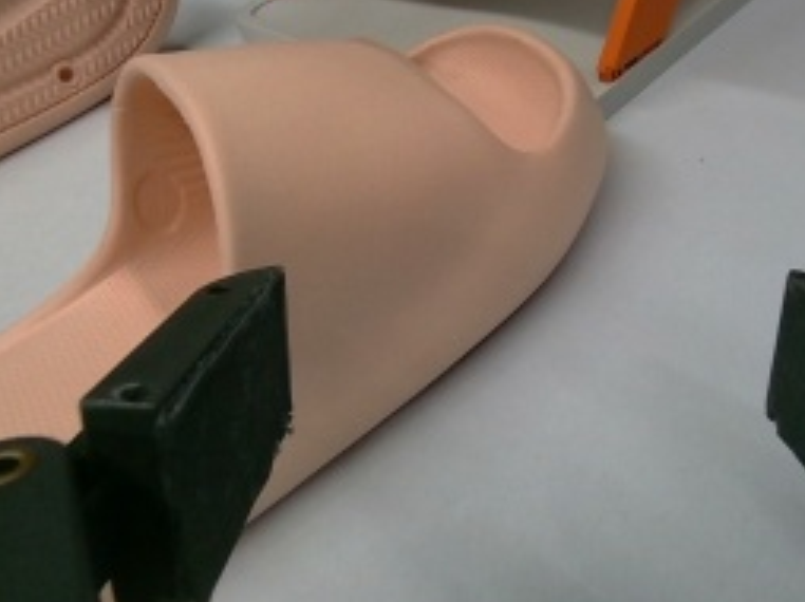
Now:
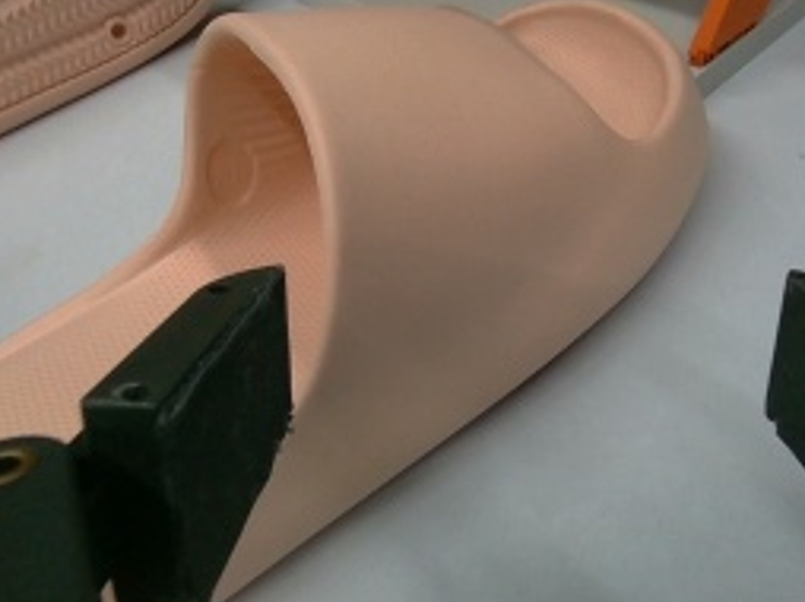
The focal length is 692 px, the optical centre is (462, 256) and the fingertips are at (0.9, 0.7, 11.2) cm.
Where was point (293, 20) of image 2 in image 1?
[197, 58]
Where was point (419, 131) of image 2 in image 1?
[313, 154]
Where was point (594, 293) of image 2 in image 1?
[495, 294]
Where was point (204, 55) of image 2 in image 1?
[122, 94]
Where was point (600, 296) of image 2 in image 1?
[503, 296]
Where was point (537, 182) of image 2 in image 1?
[430, 195]
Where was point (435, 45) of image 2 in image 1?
[334, 76]
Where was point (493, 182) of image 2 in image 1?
[387, 197]
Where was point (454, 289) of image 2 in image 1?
[353, 297]
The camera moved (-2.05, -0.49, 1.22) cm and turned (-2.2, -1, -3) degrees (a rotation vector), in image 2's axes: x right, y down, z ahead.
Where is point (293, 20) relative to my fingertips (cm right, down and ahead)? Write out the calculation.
Match in image 1: (197, 58)
Lens distortion: small
Corrected for the turn = (197, 58) rotated by (2.2, 1, 3) degrees = (219, 17)
Shift in x = 219 - 293 = -74 px
Pixels from centre = 219 - 462 = -243 px
Depth = (focal length · move right - pixels from centre · move ahead) / shift = (692 · (-2.05) - (-243) · 1.22) / (-74) = (-1418.6 - (-296.46)) / (-74) = -1122.14 / (-74) = 15.2 cm
Right of the camera = (x - centre x) · depth / focal length = (293 - 462) · 15.2 / 692 = -3.7 cm
Down from the camera = (y - centre y) · depth / focal length = (20 - 256) · 15.2 / 692 = -5.2 cm
From the fingertips = (right, down, depth) - fingertips = (-3.7, -5.2, 15.2) - (0.9, 0.7, 11.2) = (-4.6, -5.9, 4.0) cm
Between the fingers? no
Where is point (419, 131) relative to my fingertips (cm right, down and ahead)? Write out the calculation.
Match in image 1: (313, 154)
Lens distortion: small
Corrected for the turn = (313, 154) rotated by (2.2, 1, 3) degrees = (331, 120)
Shift in x = 331 - 419 = -88 px
Pixels from centre = 331 - 462 = -131 px
Depth = (focal length · move right - pixels from centre · move ahead) / shift = (692 · (-2.05) - (-131) · 1.22) / (-88) = (-1418.6 - (-159.82)) / (-88) = -1258.78 / (-88) = 14.3 cm
Right of the camera = (x - centre x) · depth / focal length = (419 - 462) · 14.3 / 692 = -0.9 cm
Down from the camera = (y - centre y) · depth / focal length = (131 - 256) · 14.3 / 692 = -2.6 cm
From the fingertips = (right, down, depth) - fingertips = (-0.9, -2.6, 14.3) - (0.9, 0.7, 11.2) = (-1.8, -3.3, 3.1) cm
Between the fingers? no
